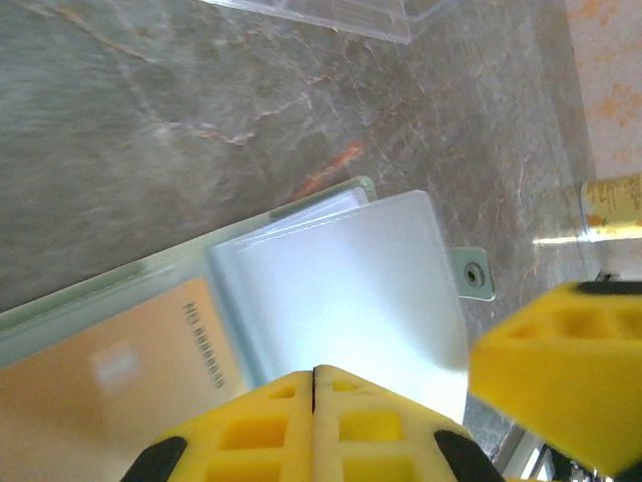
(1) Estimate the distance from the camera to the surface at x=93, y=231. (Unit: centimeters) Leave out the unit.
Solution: 9.6
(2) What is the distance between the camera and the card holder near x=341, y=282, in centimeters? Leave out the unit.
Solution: 13.8
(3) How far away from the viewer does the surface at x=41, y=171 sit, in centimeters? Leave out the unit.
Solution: 8.9
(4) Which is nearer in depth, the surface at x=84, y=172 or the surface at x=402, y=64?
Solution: surface at x=84, y=172
